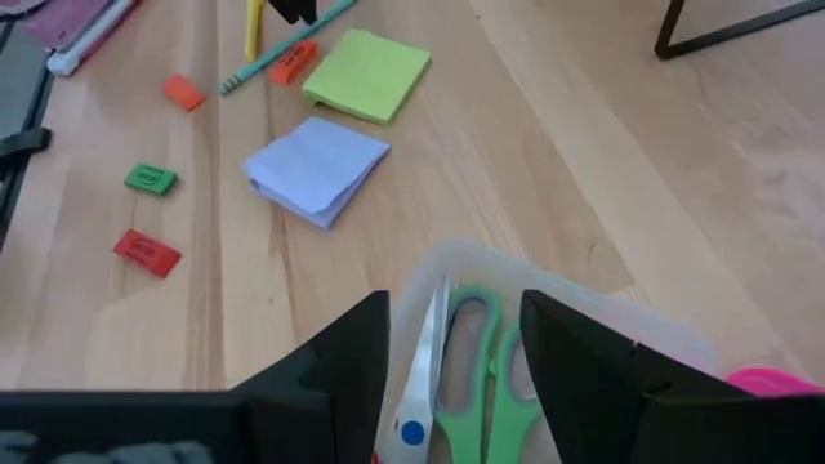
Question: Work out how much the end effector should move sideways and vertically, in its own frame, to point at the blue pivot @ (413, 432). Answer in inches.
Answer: Move the gripper 0.4 in to the left and 3.8 in down.

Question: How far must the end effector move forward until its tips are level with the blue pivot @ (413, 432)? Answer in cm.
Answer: Estimated 5.2 cm.

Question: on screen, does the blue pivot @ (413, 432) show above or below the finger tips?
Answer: The blue pivot @ (413, 432) appears below the finger tips in the photo.

